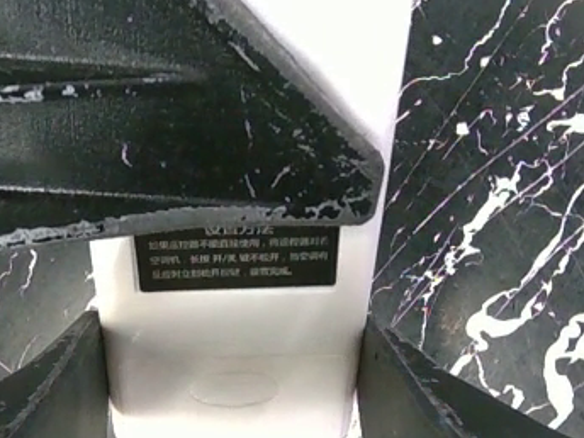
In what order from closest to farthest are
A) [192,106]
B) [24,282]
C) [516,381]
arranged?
[192,106] < [516,381] < [24,282]

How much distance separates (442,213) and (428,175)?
0.068 ft

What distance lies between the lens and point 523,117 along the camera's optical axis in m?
0.346

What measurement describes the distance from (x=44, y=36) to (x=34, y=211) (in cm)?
2.6

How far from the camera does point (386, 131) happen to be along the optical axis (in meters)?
0.110

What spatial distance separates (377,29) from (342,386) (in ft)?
0.238

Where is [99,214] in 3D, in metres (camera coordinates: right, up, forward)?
(-0.030, 0.001, 0.100)

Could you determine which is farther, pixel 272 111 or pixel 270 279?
pixel 270 279

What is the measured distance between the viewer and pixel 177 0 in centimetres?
8.8

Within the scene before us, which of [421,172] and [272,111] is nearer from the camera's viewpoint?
[272,111]

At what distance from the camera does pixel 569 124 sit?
342 mm

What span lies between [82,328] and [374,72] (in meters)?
0.074

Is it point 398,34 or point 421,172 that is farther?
point 421,172

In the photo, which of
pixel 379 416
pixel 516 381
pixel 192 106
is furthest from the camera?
pixel 516 381

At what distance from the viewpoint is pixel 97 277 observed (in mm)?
123

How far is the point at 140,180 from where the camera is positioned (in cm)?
10.2

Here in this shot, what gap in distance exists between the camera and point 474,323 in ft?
1.123

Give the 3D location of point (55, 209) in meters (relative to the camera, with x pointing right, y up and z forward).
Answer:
(-0.036, 0.001, 0.100)

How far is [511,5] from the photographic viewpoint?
0.351 m

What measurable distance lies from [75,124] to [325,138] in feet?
0.121

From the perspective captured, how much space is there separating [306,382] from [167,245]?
42 millimetres

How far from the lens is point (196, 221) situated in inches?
4.14

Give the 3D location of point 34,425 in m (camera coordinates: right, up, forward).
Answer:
(-0.034, -0.027, 0.084)
